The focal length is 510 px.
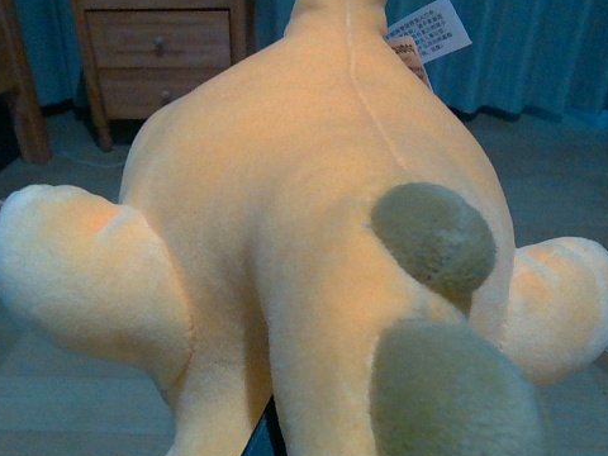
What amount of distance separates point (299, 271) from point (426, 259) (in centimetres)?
1.8

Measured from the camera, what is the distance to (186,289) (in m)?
0.117

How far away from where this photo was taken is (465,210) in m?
0.070

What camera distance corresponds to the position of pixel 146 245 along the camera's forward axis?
4.74 inches

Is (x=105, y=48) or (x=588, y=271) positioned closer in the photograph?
(x=588, y=271)

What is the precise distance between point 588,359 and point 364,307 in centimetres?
11.5

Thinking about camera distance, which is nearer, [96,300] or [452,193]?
[452,193]

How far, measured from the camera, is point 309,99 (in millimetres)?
126

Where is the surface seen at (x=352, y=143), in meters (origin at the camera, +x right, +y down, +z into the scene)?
(0.010, -0.017, 0.102)

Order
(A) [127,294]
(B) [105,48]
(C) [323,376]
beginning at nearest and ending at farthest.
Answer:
(C) [323,376] < (A) [127,294] < (B) [105,48]

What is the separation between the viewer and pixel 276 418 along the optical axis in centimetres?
7.0

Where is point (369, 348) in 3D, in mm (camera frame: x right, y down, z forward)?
(8, 15, 62)

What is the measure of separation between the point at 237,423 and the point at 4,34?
4.798 ft

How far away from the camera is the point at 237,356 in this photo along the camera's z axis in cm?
11.4

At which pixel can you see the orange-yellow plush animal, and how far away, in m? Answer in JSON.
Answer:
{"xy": [303, 214], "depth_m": 0.083}

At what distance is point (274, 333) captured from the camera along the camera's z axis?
0.076 meters

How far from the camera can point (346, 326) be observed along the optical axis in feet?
0.206
